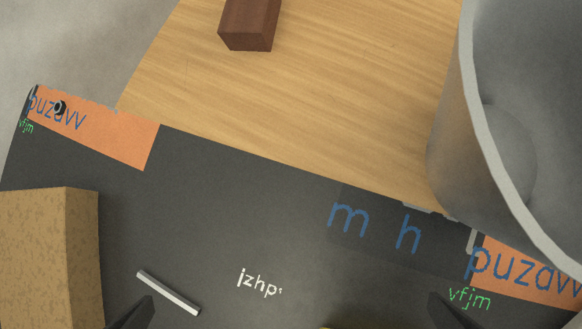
Is it the case that the nut at x=59, y=107 lies farther from the camera than the block at x=250, y=16?
A: Yes
B: No
A: Yes
If I'm looking through this camera, how far away is point x=240, y=129?
A: 379 mm
B: 174 mm
B: 174 mm
How far from the camera would you say point x=521, y=318 is?
A: 131 mm
B: 285 mm
A: 131 mm
Where along the depth axis is the cup at x=536, y=118, counting from the camera?
A: 131 mm
B: 231 mm
A: 131 mm
Say which is more distant from the camera: point x=567, y=55 or point x=284, y=296.
A: point x=567, y=55
B: point x=284, y=296
B: point x=284, y=296
